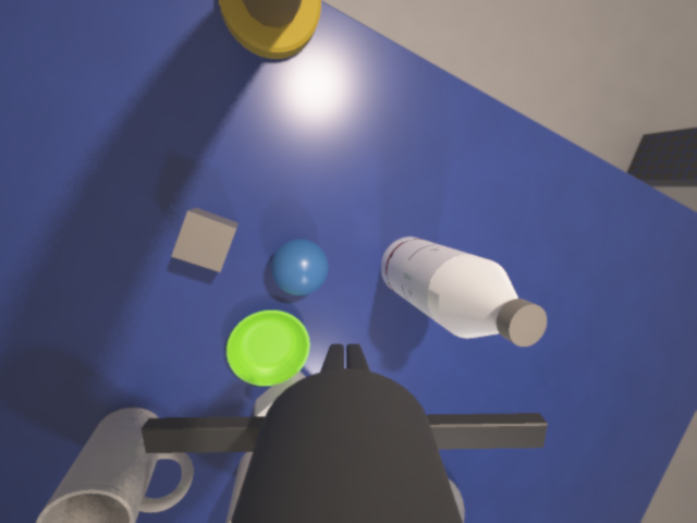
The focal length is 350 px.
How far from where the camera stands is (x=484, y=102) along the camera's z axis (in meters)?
0.396

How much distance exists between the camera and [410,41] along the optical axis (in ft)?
3.294

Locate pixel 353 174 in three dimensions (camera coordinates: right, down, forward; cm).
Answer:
(0.5, -9.3, 37.4)

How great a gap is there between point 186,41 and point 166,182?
0.414 ft

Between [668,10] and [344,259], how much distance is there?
1.640 meters

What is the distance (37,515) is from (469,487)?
52.9 centimetres

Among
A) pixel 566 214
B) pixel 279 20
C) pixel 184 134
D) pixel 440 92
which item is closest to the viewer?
pixel 279 20

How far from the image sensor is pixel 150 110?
12.36 inches

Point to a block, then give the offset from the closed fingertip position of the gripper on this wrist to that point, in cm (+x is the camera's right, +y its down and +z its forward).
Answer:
[205,239], offset (-12.2, -6.4, 13.4)

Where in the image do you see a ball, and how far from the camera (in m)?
[300,267], 0.322 m

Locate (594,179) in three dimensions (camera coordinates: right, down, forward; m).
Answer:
(0.324, -0.109, 0.459)

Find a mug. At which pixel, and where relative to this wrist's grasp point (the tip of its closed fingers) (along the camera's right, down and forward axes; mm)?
(113,475), offset (-189, 129, 116)

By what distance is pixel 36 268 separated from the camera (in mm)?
315

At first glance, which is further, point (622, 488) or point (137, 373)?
point (622, 488)

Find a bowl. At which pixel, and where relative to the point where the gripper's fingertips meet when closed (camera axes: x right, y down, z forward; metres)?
[268,348], offset (-0.087, 0.051, 0.217)

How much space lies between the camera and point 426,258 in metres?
0.320

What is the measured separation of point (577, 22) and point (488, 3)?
33.8 cm

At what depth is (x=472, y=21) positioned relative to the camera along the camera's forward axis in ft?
3.409

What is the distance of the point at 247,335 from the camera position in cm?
37.5

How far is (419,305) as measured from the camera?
0.320 metres

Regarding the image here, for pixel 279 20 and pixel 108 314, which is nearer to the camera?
pixel 279 20

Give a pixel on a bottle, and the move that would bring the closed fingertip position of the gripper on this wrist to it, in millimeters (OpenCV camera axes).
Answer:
(461, 291), offset (88, -22, 99)
